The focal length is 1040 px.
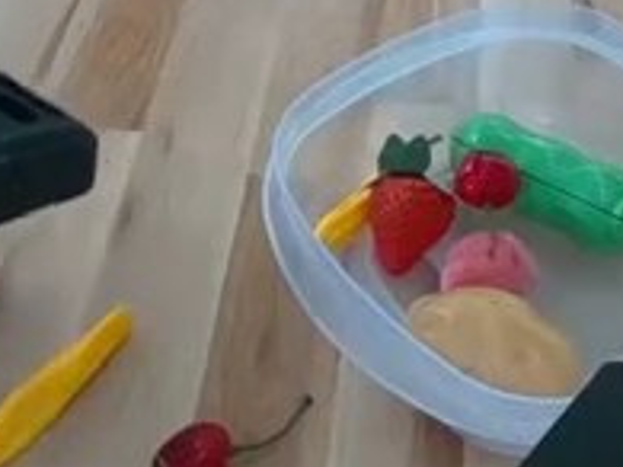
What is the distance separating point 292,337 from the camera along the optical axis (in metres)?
0.373

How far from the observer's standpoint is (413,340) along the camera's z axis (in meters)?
0.333

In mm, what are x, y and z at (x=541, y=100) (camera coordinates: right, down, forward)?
(99, -58, 442)

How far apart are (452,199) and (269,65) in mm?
128

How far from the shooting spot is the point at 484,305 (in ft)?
1.084

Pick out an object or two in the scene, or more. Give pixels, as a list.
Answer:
- clear round tupperware (538,228)

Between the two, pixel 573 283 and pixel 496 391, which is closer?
pixel 496 391

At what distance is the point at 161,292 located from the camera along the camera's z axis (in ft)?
1.271

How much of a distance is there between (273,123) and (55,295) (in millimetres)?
109

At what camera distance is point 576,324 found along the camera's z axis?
36.7 centimetres

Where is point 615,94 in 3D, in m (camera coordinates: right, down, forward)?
(0.133, -0.062, 0.444)

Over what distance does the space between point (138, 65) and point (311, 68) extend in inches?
2.76

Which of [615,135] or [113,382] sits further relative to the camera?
[615,135]

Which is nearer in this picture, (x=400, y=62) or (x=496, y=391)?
(x=496, y=391)

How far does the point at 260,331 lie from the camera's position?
376mm

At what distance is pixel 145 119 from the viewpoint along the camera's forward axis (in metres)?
0.442

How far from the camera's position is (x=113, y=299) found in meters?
0.387

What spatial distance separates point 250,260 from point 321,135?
0.067m
